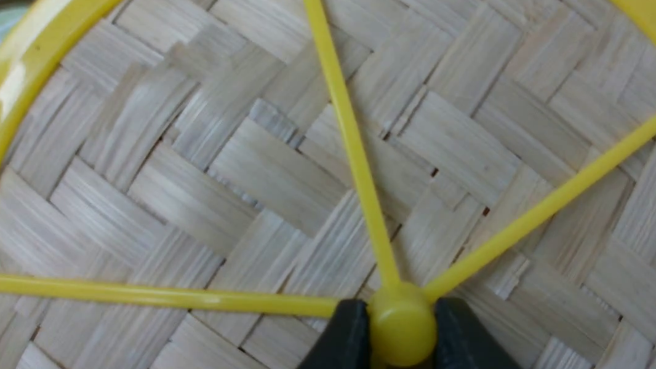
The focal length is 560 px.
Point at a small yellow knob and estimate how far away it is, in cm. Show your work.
Location: (399, 308)
Opposite edges: (400, 283), (405, 366)
Apparent size = √((405 - 400)² + (366 - 283)²) = 83 px
Physical size ≈ 1.6 cm
Distance from the camera = focal length · physical size / apparent size = 560 · 1.6 / 83 = 10.8 cm
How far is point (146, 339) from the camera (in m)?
0.115
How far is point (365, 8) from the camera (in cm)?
12.7
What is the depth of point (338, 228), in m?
0.120
